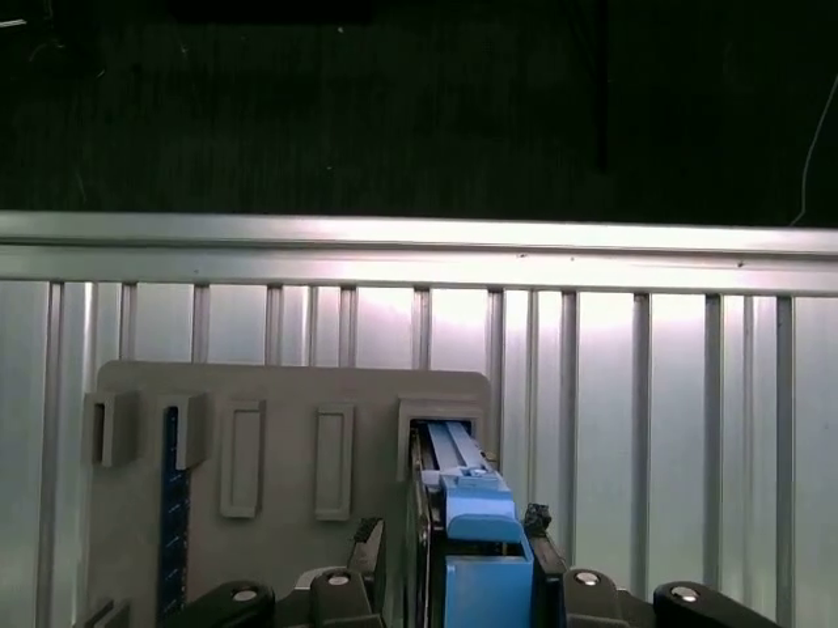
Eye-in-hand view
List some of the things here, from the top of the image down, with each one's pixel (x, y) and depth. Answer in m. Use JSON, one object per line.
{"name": "gray plastic board", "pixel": [284, 465], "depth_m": 0.264}
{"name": "dark blue strip", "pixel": [174, 483], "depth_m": 0.248}

